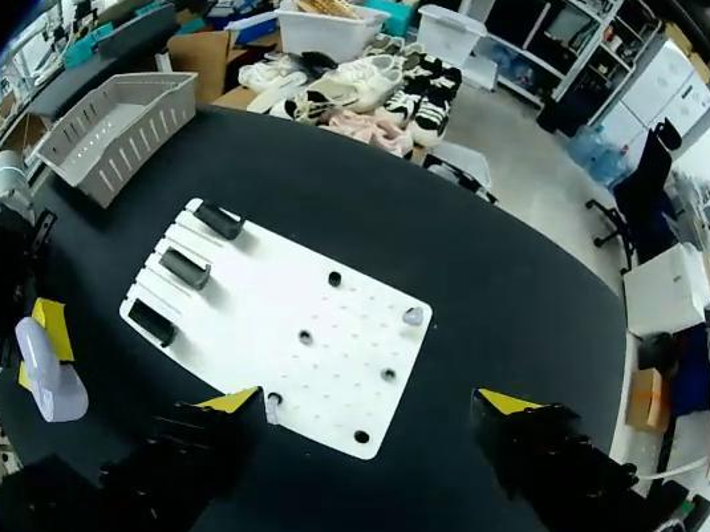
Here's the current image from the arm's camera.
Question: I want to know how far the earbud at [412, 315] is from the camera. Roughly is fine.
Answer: Approximately 9 inches

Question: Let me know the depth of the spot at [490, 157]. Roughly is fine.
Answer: Approximately 64 inches

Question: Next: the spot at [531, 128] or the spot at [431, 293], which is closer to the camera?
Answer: The spot at [431, 293]

